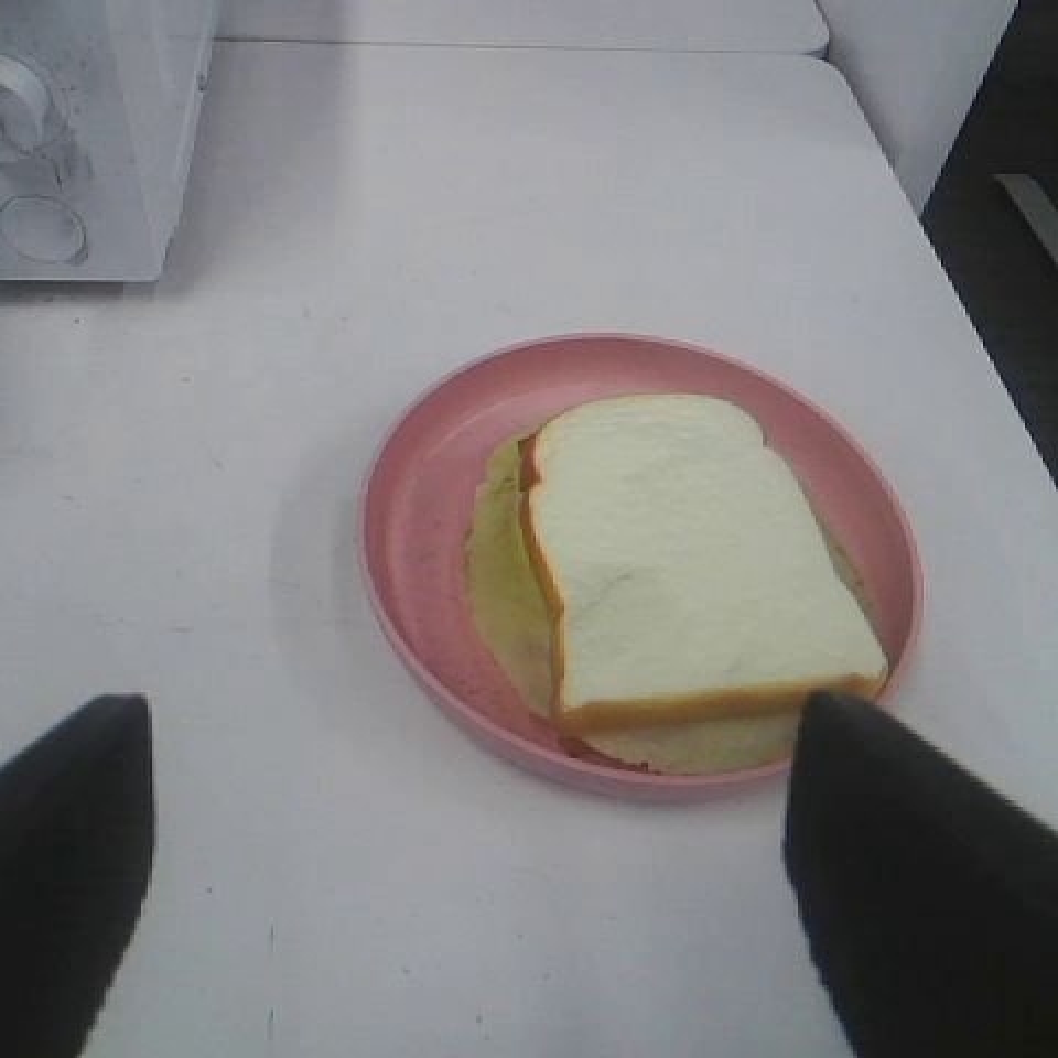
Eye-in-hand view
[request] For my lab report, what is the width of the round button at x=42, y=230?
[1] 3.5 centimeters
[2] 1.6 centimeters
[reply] 1
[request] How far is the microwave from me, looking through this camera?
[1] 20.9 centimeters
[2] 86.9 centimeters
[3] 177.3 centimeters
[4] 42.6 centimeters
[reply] 4
